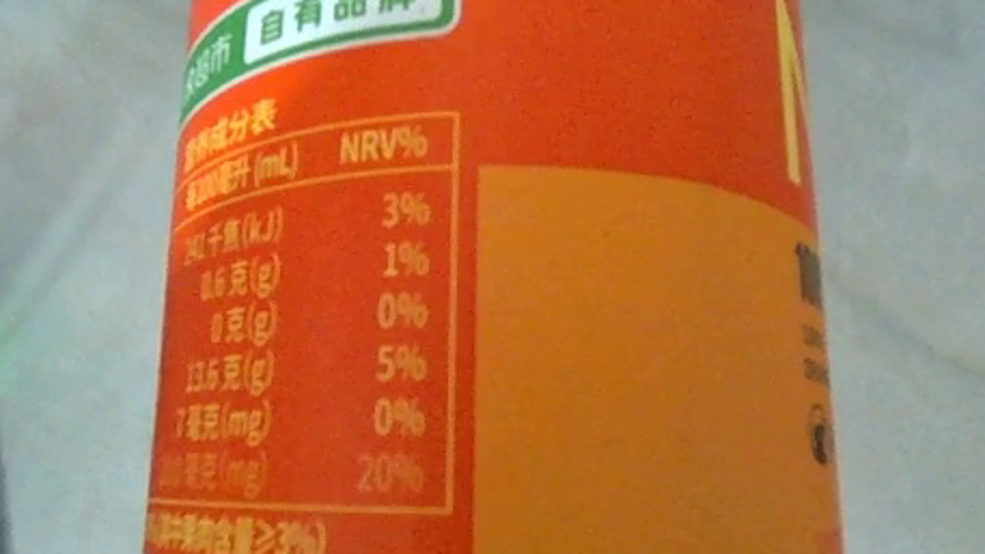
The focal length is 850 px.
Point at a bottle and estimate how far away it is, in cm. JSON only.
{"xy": [496, 552], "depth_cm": 5.2}
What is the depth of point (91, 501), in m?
0.360
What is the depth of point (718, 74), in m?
0.062
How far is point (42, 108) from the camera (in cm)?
46.7
